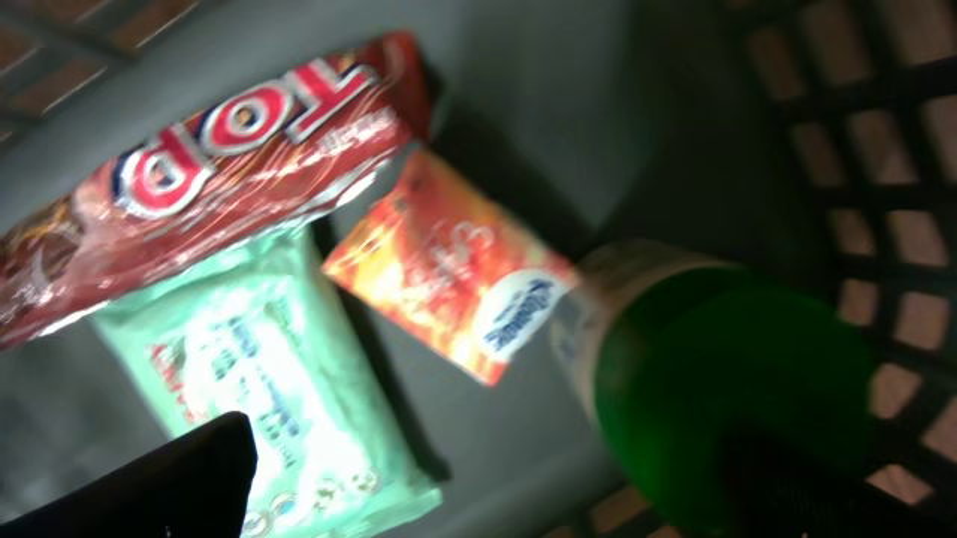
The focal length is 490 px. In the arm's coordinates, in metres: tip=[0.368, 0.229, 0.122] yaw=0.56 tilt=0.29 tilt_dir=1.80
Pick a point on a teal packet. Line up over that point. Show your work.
Teal packet: at (231, 338)
Going straight down, the gripper lands at: (458, 329)
Error right in the picture ≈ -0.080 m
Error up in the picture ≈ -0.005 m
Picture right, in the arm's axes = (cos(yaw), sin(yaw)) = (cos(0.56), sin(0.56)) = (0.847, 0.531)
Picture up, in the arm's axes = (-sin(yaw), cos(yaw)) = (-0.531, 0.847)
Move = error right × picture right + error up × picture up = -0.080 × (0.847, 0.531) + (-0.005) × (-0.531, 0.847) = (-0.065, -0.047) m
Goal = tip + move = (0.368, 0.229) + (-0.065, -0.047) = (0.303, 0.182) m
Distance to move = √((-0.065)² + (-0.047)²) = 0.080 m
Lined up before the move (within 0.02 m)? 0.080 ≥ 0.02, so no
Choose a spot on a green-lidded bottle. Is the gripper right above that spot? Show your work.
Green-lidded bottle: at (703, 353)
Going straight down, the gripper lands at: (458, 329)
Error right in the picture ≈ 0.056 m
Error up in the picture ≈ 0.010 m, after correcting for the viewing angle (in raw pixels, the point is below the landing spot)
Picture right, in the arm's axes = (cos(yaw), sin(yaw)) = (cos(0.56), sin(0.56)) = (0.847, 0.531)
Picture up, in the arm's axes = (-sin(yaw), cos(yaw)) = (-0.531, 0.847)
Move = error right × picture right + error up × picture up = 0.056 × (0.847, 0.531) + 0.010 × (-0.531, 0.847) = (0.042, 0.038) m
Goal = tip + move = (0.368, 0.229) + (0.042, 0.038) = (0.410, 0.267) m
Distance to move = √(0.042² + 0.038²) = 0.057 m
Lined up (within 0.02 m)? 0.057 ≥ 0.02, so no
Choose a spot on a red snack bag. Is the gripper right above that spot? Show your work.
Red snack bag: at (260, 163)
Going straight down, the gripper lands at: (458, 329)
Error right in the picture ≈ -0.062 m
Error up in the picture ≈ 0.055 m
Picture right, in the arm's axes = (cos(yaw), sin(yaw)) = (cos(0.56), sin(0.56)) = (0.847, 0.531)
Picture up, in the arm's axes = (-sin(yaw), cos(yaw)) = (-0.531, 0.847)
Move = error right × picture right + error up × picture up = -0.062 × (0.847, 0.531) + 0.055 × (-0.531, 0.847) = (-0.082, 0.014) m
Goal = tip + move = (0.368, 0.229) + (-0.082, 0.014) = (0.286, 0.243) m
Distance to move = √((-0.082)² + 0.014²) = 0.083 m
Lined up (within 0.02 m)? 0.083 ≥ 0.02, so no
